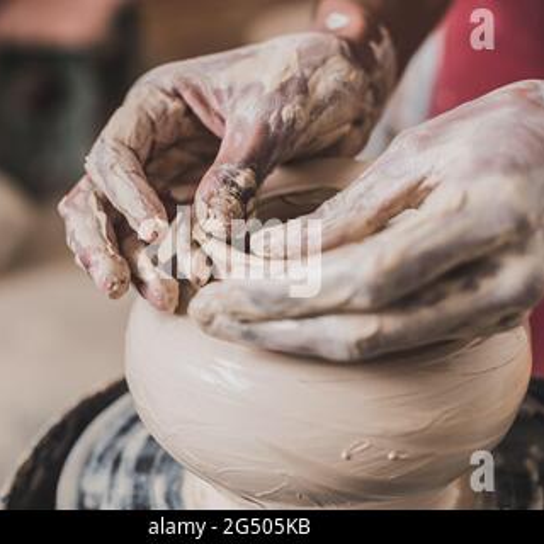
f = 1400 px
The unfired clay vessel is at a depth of 62.3 centimetres.
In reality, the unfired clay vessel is 17.0 centimetres wide.
